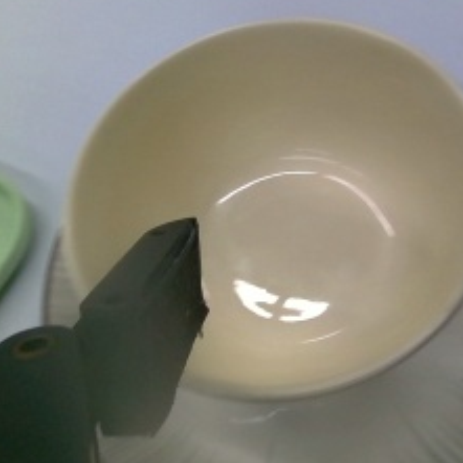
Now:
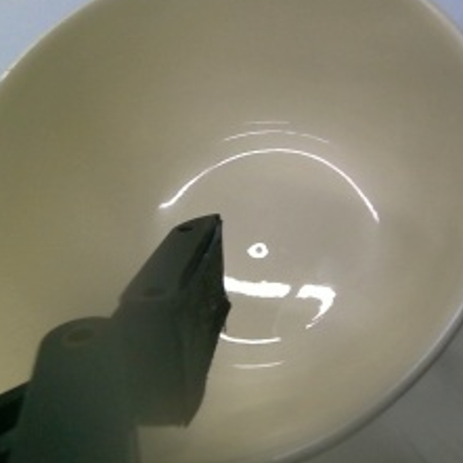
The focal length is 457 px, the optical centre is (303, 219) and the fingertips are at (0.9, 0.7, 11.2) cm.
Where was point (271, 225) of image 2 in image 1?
[297, 233]
